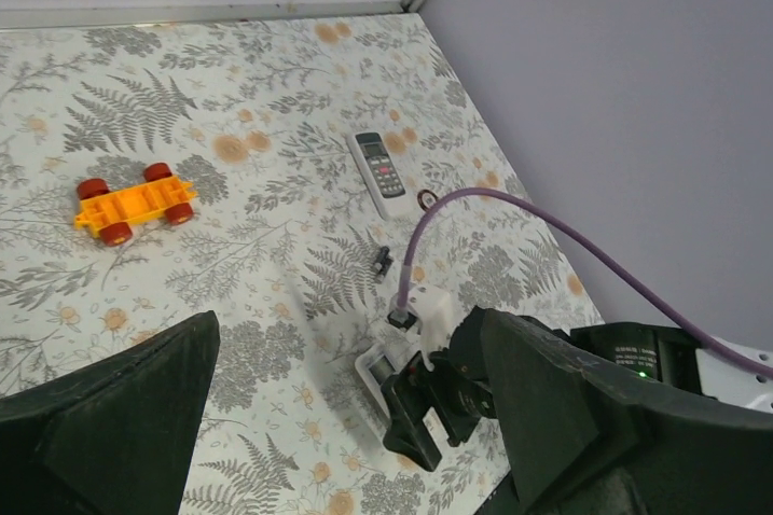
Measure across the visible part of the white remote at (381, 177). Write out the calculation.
Actual size ≈ 13.0 cm
Endpoints: (359, 133), (400, 215)
Apparent size = √((400 - 359)² + (215 - 133)²) = 92 px
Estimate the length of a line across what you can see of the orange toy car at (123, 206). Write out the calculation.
Actual size ≈ 11.5 cm
Endpoints: (75, 218), (193, 191)
Apparent size = √((193 - 75)² + (218 - 191)²) = 121 px
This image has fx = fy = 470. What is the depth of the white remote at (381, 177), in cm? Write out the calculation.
Depth = focal length × actual size / apparent size = 470 × 13.0 / 92 = 66.4 cm
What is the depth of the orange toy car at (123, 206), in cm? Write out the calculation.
Depth = focal length × actual size / apparent size = 470 × 11.5 / 121 = 44.7 cm
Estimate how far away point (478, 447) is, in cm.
58.5
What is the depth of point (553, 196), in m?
0.839
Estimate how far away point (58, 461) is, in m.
0.070
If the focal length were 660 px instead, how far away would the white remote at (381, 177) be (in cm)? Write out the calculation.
Depth = focal length × actual size / apparent size = 660 × 13.0 / 92 = 93.3 cm
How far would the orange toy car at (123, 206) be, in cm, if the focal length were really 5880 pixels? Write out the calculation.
Depth = focal length × actual size / apparent size = 5880 × 11.5 / 121 = 558.8 cm
